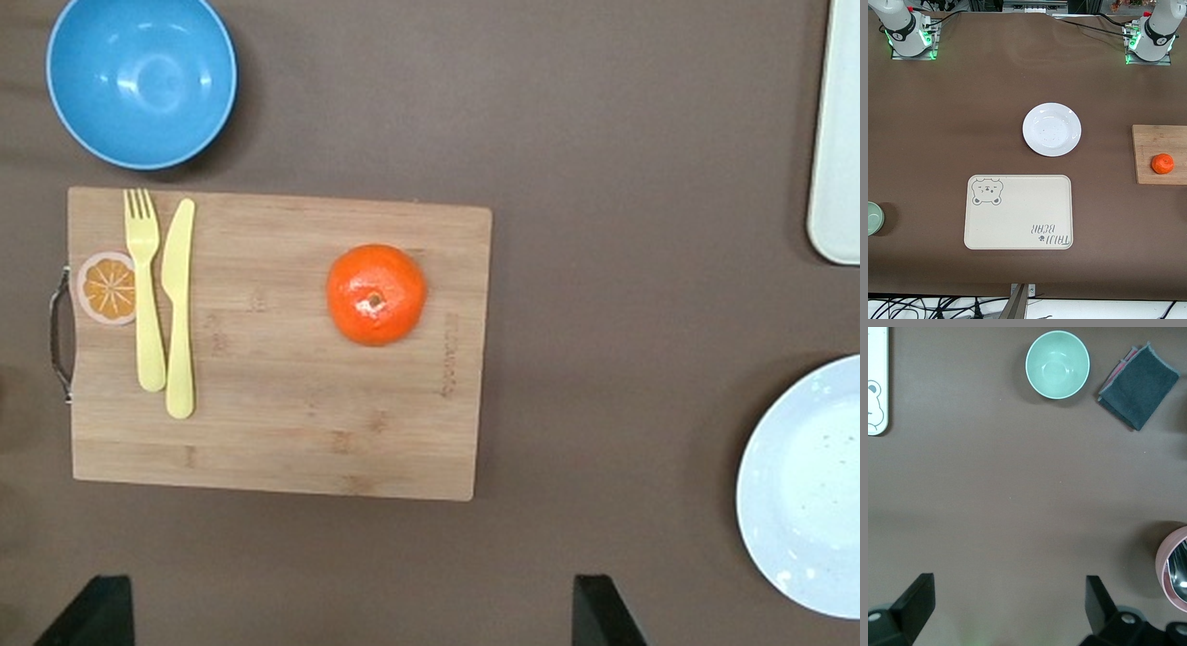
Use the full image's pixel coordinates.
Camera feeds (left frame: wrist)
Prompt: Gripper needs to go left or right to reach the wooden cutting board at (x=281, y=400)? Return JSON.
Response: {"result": "left"}

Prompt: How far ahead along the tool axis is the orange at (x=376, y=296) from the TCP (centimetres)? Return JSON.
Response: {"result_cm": 37.4}

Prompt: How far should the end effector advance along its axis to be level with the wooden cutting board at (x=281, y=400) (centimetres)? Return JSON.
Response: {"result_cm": 43.4}

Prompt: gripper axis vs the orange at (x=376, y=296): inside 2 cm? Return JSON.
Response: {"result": false}

